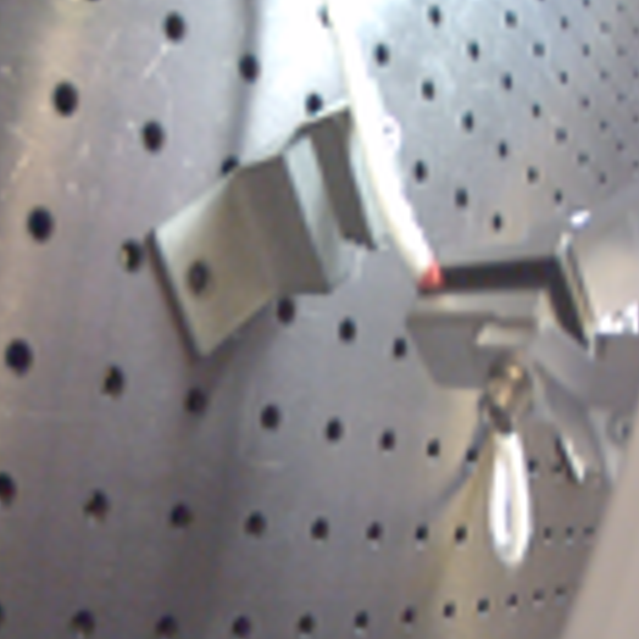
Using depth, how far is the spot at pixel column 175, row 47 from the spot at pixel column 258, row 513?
4.3 inches
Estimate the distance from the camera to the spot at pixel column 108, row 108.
5.5 inches
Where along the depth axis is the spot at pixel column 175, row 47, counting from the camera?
5.9 inches
